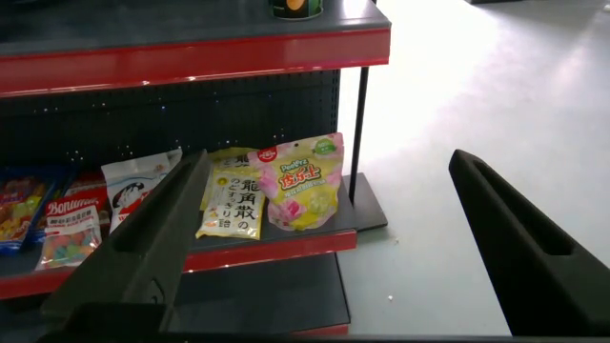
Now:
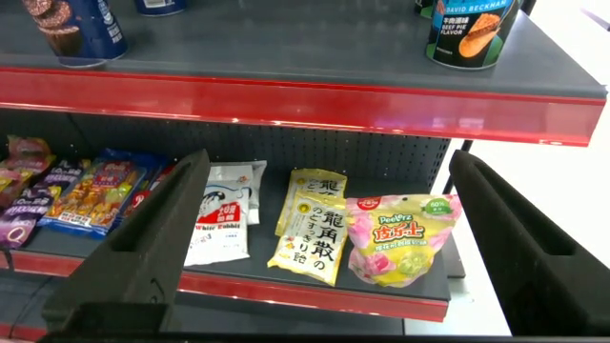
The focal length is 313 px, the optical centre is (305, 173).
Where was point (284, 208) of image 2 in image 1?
[204, 186]
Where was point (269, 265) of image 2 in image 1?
[197, 236]
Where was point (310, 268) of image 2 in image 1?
[235, 229]
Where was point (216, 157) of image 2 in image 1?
[130, 153]
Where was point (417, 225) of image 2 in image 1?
[314, 167]
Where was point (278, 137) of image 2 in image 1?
[188, 124]
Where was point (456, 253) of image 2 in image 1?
[377, 205]
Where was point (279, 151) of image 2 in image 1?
[191, 137]
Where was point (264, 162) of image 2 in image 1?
[179, 150]
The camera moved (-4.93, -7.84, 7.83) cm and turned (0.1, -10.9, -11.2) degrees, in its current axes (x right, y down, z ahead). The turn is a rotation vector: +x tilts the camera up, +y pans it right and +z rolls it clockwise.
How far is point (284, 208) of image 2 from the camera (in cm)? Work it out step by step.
In image 1: (204, 186)
Lens distortion: small
Corrected for the turn = (204, 186) rotated by (-0.1, 10.9, 11.2) degrees = (266, 173)
Disparity in y = 173 − 208 = -35 px
Pixels from centre = 173 − 173 = 0 px
Depth = (focal length × move down − pixels from centre × move ahead) / disparity = (313 × (-7.84) − 0 × 7.83) / (-35) = (-2453.92 − 0) / (-35) = -2453.92 / (-35) = 70.1 cm
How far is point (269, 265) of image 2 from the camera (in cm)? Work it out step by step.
In image 1: (197, 236)
Lens distortion: small
Corrected for the turn = (197, 236) rotated by (-0.1, 10.9, 11.2) degrees = (250, 218)
Disparity in y = 218 − 265 = -47 px
Pixels from centre = 218 − 173 = 45 px
Depth = (focal length × move down − pixels from centre × move ahead) / disparity = (313 × (-7.84) − 45 × 7.83) / (-47) = (-2453.92 − 352.35) / (-47) = -2806.27 / (-47) = 59.7 cm
